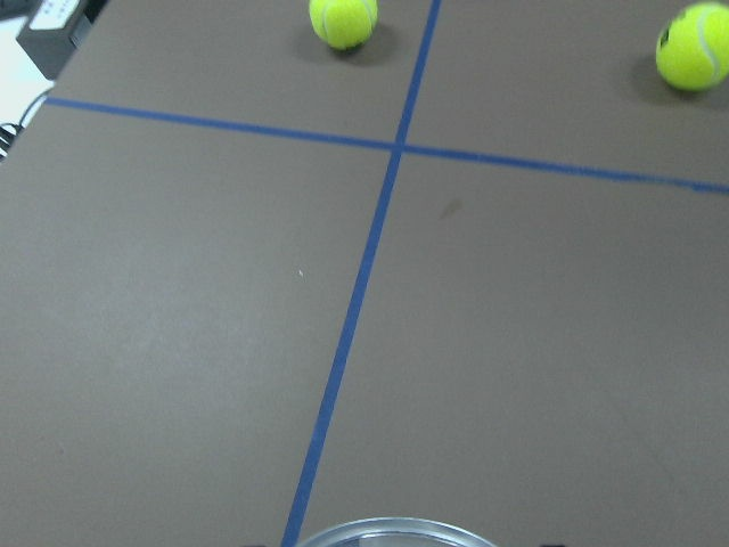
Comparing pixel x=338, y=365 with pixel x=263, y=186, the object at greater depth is pixel x=263, y=186.
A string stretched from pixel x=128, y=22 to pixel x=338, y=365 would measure 51 centimetres.
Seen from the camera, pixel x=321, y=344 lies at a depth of 41 centimetres.
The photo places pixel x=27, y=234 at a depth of 49 centimetres.
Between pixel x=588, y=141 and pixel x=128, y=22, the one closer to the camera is pixel x=588, y=141.
